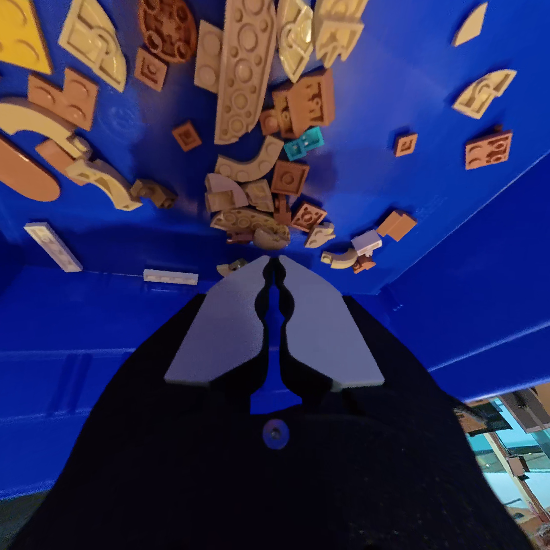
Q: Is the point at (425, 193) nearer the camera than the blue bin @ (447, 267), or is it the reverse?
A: Looks like the point at (425, 193).
